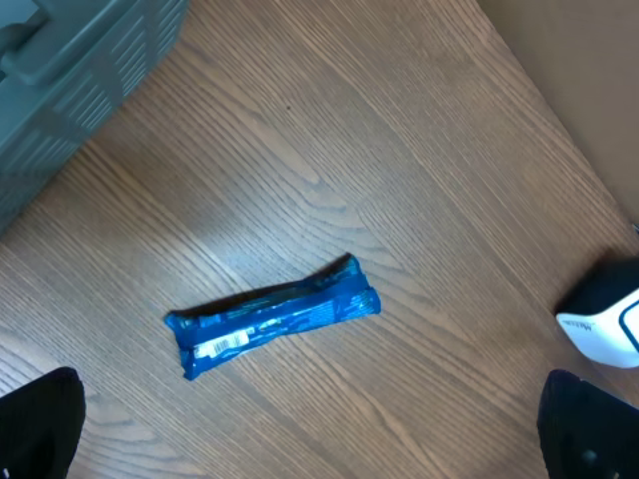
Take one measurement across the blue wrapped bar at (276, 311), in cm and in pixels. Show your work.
Actual size ≈ 18.4 cm
Edges: (177, 347), (366, 279)
Apparent size = √((366 − 177)² + (347 − 279)²) = 201 px
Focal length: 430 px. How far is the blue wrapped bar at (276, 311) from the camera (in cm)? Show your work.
Depth = focal length × actual size / apparent size = 430 × 18.4 / 201 = 39.4 cm
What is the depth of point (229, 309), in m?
0.406
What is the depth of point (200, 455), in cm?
41.7
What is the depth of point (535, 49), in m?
0.455
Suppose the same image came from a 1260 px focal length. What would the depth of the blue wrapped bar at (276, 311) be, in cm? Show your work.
Depth = focal length × actual size / apparent size = 1260 × 18.4 / 201 = 115.3 cm
